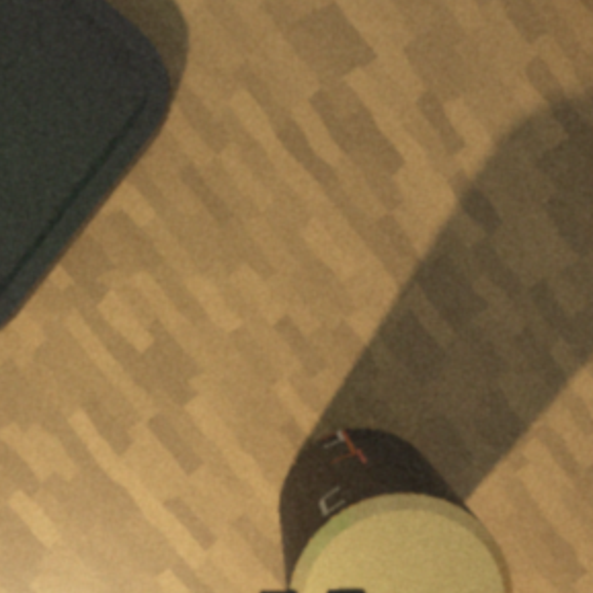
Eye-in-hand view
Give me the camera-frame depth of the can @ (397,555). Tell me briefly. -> About 25.4cm.
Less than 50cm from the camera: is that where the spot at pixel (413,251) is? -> Yes.
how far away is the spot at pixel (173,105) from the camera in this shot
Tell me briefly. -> About 35.1cm.
